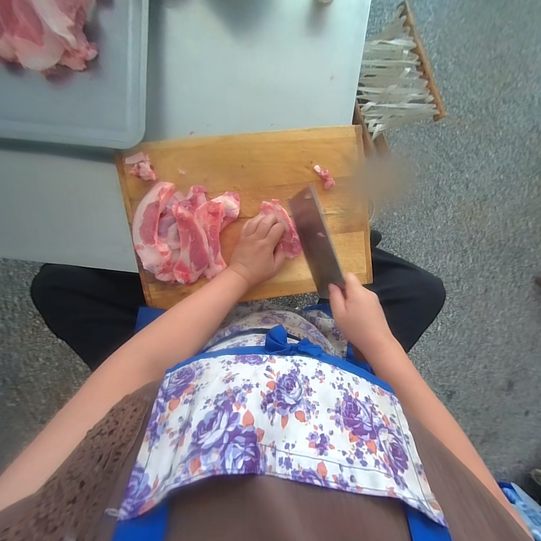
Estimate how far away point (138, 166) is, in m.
0.406
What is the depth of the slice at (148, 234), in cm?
41.9
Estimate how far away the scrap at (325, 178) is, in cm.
45.3
